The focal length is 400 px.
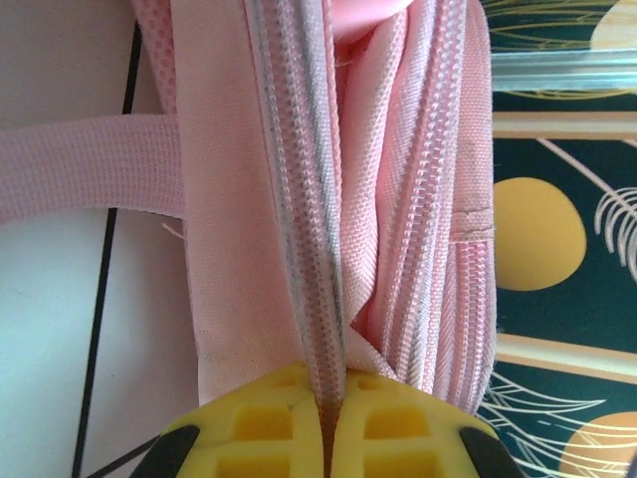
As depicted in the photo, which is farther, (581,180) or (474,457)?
(581,180)

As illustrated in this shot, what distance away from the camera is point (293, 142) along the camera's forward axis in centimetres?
6.8

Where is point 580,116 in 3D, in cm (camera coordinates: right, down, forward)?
(40.6, -19.2, 59.8)

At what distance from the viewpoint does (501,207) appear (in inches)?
24.49

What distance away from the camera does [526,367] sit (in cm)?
59.5

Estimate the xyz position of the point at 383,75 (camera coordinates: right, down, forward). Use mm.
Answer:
(16, -38, 91)

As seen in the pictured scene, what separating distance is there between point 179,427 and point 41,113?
0.312 ft

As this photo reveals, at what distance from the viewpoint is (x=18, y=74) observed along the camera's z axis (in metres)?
0.101

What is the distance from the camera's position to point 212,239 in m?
0.100

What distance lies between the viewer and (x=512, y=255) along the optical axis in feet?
2.009

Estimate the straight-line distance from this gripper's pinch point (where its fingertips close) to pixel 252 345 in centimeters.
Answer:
2.1

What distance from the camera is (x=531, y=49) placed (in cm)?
57.9

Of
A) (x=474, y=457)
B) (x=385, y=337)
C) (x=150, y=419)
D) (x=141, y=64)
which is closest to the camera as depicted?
(x=474, y=457)

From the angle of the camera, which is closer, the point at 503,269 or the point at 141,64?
the point at 141,64

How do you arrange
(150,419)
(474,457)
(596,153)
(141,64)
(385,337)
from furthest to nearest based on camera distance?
(596,153)
(150,419)
(141,64)
(385,337)
(474,457)

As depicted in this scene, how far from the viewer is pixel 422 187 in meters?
0.091

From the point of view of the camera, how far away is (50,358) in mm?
118

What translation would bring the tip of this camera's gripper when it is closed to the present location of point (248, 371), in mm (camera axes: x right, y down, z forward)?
(-19, 0, 8)

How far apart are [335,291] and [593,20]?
633mm

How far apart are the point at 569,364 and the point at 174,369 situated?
610mm

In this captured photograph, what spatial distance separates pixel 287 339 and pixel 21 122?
0.090 m

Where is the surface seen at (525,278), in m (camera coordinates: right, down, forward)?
(0.322, 0.057, 0.605)

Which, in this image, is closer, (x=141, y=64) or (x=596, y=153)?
(x=141, y=64)

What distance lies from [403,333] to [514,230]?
0.598 meters

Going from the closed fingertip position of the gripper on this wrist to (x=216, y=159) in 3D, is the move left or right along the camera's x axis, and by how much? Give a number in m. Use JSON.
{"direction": "left", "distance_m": 0.026}

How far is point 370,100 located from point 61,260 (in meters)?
0.102

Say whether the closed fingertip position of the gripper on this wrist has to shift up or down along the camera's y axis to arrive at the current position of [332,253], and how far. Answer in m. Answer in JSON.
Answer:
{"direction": "up", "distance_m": 0.032}
